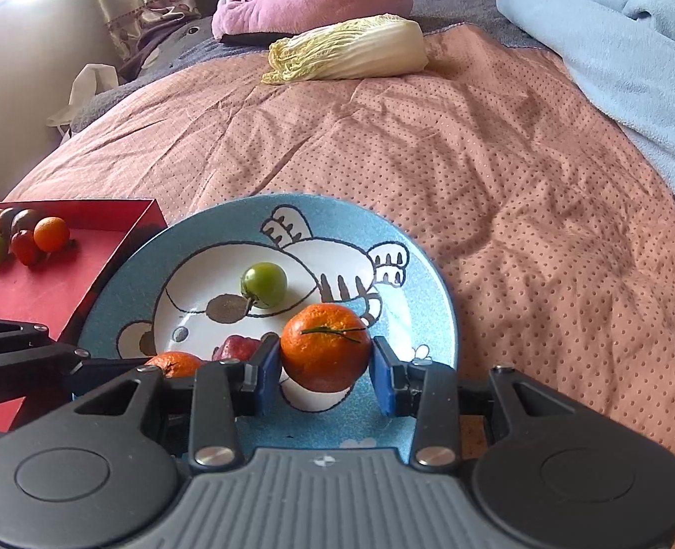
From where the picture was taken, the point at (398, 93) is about 35.3 centimetres away.
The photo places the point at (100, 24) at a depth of 106.4 centimetres.
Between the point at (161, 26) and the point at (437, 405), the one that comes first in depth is the point at (437, 405).
